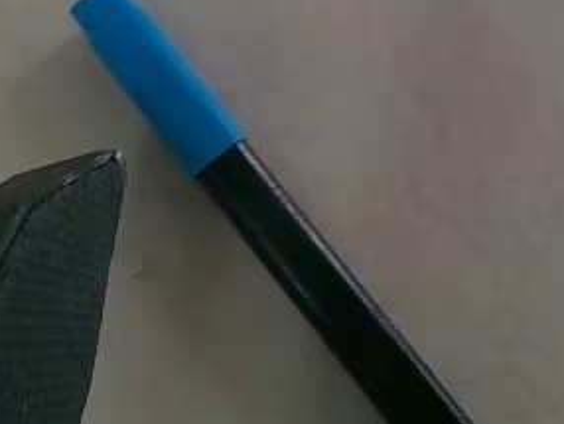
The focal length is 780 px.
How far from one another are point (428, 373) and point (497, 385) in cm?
1.1

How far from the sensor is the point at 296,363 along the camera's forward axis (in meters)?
0.124

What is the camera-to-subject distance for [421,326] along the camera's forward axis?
0.123 metres

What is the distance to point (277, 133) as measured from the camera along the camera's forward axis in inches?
5.12

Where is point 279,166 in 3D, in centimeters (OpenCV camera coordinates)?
(0.0, -0.8, 12.9)

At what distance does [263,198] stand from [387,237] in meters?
0.021

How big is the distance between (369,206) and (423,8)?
35mm

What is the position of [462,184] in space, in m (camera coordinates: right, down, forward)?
(0.030, -0.005, 0.127)

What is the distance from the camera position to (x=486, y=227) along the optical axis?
125mm

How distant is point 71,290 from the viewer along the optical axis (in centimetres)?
8.5

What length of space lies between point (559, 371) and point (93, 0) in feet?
0.310

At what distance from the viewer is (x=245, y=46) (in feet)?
0.432

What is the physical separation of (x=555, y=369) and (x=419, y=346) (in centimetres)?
2.1

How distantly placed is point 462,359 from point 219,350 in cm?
3.8

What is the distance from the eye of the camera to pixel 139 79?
12.6 centimetres

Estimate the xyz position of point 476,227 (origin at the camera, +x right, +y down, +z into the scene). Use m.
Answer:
(0.031, 0.003, 0.125)

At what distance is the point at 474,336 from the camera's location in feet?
0.401

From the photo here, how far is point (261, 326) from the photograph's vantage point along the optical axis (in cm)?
12.6
